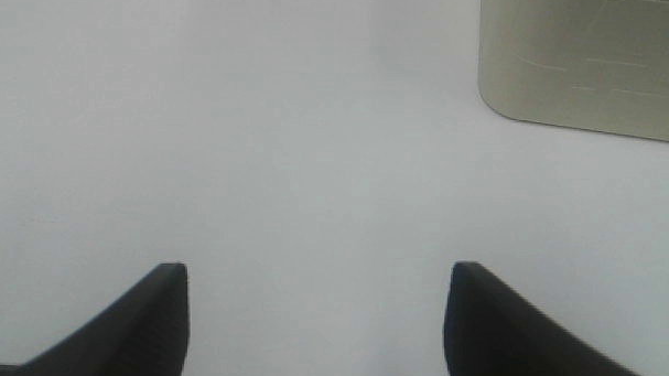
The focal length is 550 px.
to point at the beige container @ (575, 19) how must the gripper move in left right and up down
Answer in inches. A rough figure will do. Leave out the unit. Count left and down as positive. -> -6, -1
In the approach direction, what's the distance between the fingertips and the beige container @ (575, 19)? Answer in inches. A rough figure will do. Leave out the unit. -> 9
